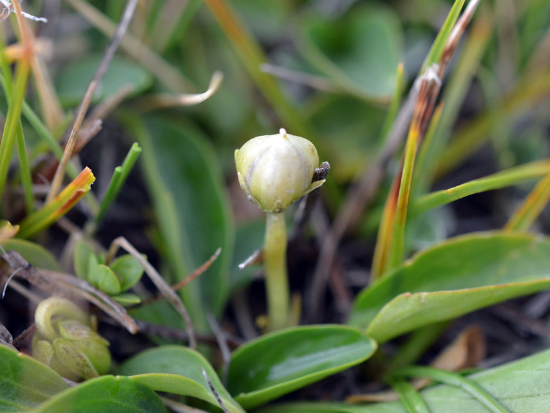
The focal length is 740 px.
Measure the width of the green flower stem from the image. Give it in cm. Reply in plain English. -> It's about 0.2 centimeters across.
